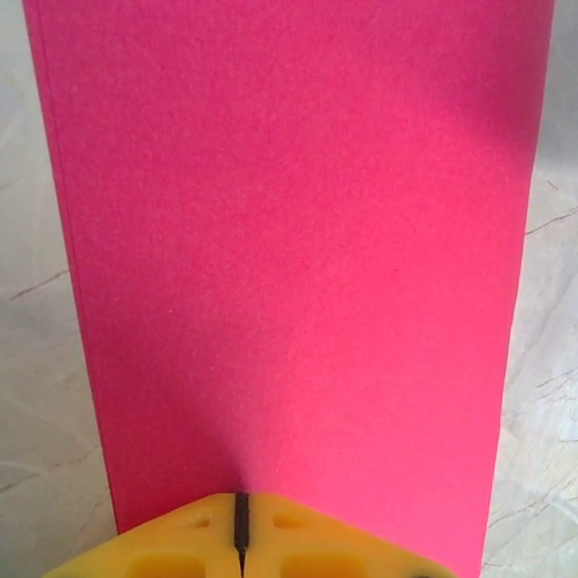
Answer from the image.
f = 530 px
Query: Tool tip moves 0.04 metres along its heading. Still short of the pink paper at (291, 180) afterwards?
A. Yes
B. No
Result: B
